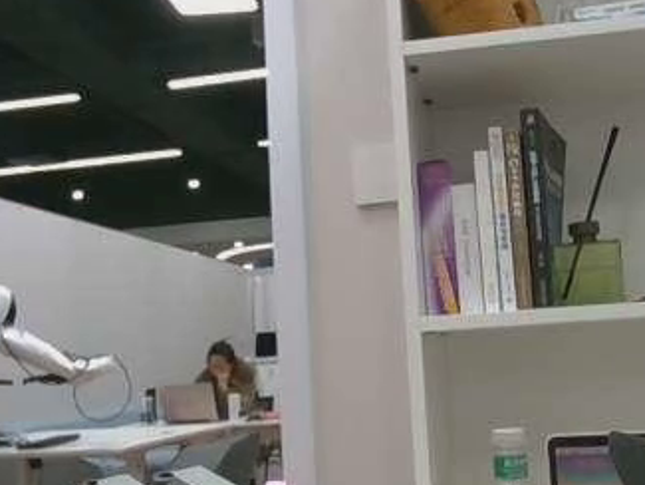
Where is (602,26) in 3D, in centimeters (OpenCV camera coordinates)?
(33.6, -25.9, 91.5)

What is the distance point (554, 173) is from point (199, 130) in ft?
19.777

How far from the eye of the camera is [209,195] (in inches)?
267.45

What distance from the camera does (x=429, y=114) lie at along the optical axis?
118.7 cm

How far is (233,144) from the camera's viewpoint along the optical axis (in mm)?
6764

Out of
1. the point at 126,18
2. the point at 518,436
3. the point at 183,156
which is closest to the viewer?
the point at 518,436

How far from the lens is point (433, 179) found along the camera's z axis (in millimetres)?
1007

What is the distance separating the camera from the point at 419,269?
3.141ft

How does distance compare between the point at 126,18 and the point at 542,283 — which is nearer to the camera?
the point at 542,283

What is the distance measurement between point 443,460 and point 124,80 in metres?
6.043

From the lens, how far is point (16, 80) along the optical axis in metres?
6.830

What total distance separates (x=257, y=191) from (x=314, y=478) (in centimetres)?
555.7

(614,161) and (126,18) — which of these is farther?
(126,18)

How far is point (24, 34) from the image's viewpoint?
5706 millimetres

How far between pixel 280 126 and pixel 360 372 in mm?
410

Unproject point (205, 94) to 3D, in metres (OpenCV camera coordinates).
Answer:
(-0.997, -1.273, 6.893)

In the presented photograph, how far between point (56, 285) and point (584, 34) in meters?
4.742

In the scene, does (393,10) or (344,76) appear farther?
(344,76)

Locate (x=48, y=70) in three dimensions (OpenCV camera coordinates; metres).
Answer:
(-2.252, -1.418, 6.721)

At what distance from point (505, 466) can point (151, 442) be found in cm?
273.9

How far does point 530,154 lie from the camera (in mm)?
970

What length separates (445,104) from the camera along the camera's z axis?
117.7 centimetres

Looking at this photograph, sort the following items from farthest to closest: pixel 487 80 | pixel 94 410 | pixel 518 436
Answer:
pixel 94 410 → pixel 487 80 → pixel 518 436
